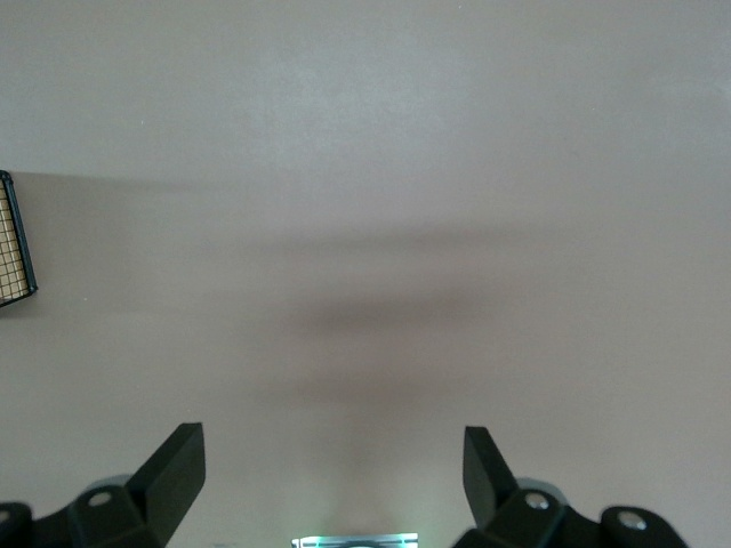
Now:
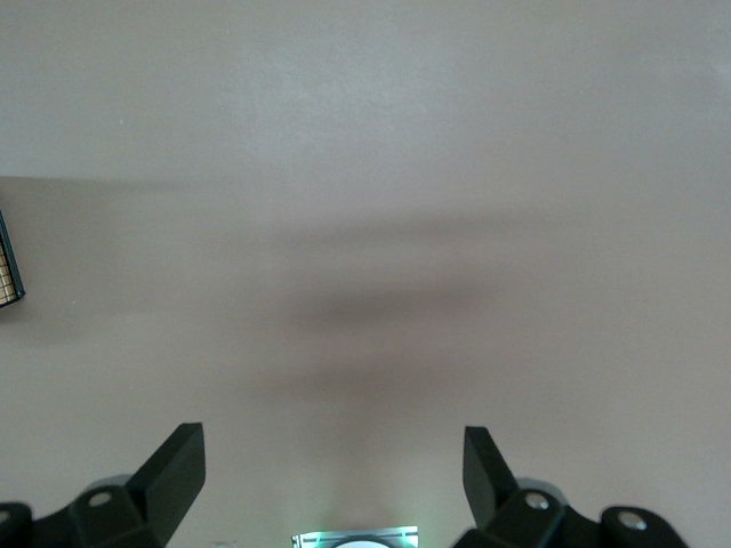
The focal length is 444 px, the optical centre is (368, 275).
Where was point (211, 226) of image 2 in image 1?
[226, 228]
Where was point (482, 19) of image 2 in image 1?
[499, 36]
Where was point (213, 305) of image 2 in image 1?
[223, 306]
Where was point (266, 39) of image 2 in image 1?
[288, 47]
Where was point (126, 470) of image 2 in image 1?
[126, 470]
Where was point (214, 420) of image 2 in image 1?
[214, 422]
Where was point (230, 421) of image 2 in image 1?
[234, 423]
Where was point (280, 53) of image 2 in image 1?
[301, 61]
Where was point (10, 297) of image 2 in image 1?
[23, 292]
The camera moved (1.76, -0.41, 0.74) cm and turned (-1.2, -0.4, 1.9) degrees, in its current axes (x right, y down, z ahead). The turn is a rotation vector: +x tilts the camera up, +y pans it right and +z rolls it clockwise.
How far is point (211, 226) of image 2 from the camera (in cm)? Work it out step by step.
Same point in image 1: (226, 228)
Lens distortion: small
With the camera's turn undone = (226, 228) rotated by (1.2, 0.4, -1.9) degrees = (227, 223)
Disparity in x = 227 − 211 = 16 px
Pixels from centre = 227 − 368 = -141 px
Depth = (focal length × move right − pixels from centre × move ahead) / disparity = (444 × 1.76 − (-141) × 0.74) / 16 = (781.44 − (-104.34)) / 16 = 885.78 / 16 = 55.4 cm
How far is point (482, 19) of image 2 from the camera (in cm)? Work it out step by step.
Same point in image 1: (499, 36)
Lens distortion: small
With the camera's turn undone = (499, 36) rotated by (1.2, 0.4, -1.9) degrees = (496, 19)
Disparity in x = 496 − 482 = 14 px
Pixels from centre = 496 − 368 = 128 px
Depth = (focal length × move right − pixels from centre × move ahead) / disparity = (444 × 1.76 − 128 × 0.74) / 14 = (781.44 − 94.72) / 14 = 686.72 / 14 = 49.1 cm
